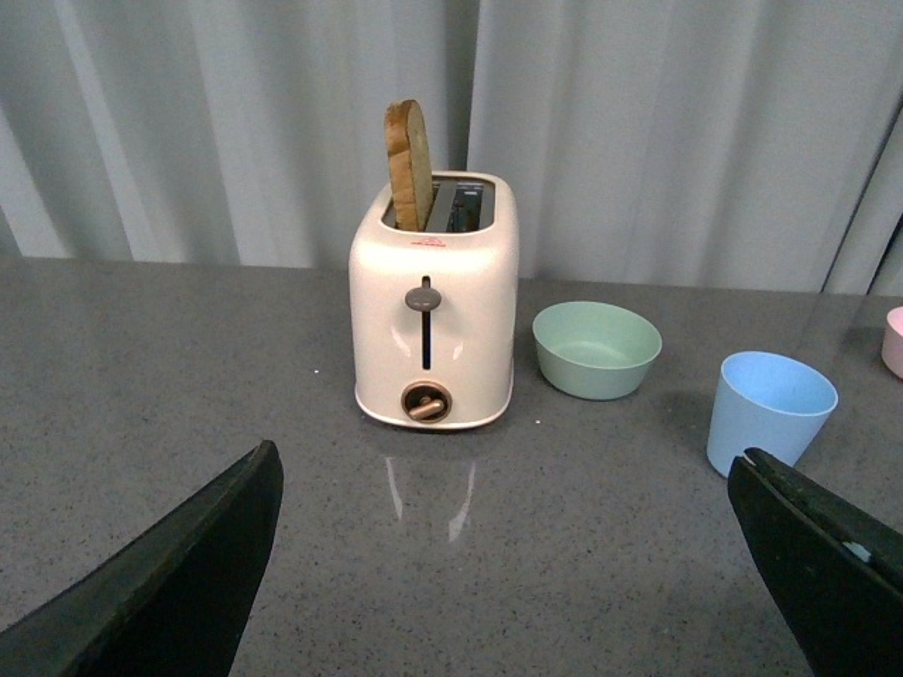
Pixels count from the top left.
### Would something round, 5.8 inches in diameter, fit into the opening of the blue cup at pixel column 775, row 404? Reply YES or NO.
NO

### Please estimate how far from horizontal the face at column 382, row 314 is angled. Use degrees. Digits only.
90

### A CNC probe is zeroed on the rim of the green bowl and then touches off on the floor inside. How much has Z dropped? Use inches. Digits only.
1.7

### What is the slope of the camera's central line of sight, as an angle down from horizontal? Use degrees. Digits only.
31

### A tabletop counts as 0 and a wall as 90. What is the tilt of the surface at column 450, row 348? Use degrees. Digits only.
89

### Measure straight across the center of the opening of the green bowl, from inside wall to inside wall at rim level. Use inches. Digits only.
4.7

